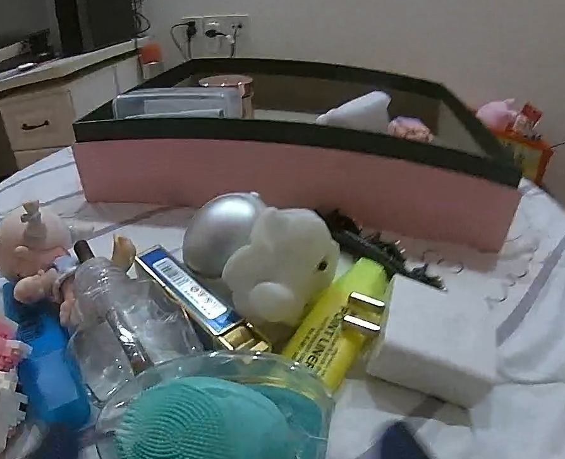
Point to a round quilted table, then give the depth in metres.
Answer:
(550, 391), 0.135 metres

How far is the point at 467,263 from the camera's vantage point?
209 millimetres

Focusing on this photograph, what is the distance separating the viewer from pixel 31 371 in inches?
4.50

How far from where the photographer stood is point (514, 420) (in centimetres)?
12.4

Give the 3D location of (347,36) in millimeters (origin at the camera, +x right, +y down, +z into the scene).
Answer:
(240, -680, 1233)

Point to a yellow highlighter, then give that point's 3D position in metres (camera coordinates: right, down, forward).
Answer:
(329,322), at (0.019, 0.036, 0.150)

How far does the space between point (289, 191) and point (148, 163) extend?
88 millimetres

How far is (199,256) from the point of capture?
166mm

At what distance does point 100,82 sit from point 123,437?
1.232 meters

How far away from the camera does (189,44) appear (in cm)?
132.7

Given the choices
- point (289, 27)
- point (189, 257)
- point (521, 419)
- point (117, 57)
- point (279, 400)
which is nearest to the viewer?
point (279, 400)

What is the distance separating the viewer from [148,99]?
0.255 meters

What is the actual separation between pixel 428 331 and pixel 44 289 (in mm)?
156

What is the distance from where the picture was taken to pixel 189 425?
0.087 meters

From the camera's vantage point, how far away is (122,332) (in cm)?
12.9

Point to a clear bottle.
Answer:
(126, 341)

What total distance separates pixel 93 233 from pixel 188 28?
133.9 centimetres

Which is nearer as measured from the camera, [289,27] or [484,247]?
[484,247]

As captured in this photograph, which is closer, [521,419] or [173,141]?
[521,419]

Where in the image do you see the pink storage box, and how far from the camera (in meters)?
[297,164], 0.220 meters

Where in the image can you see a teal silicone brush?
[196,442]

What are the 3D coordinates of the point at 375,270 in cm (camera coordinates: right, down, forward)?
(4.3, 1.8, 17.8)
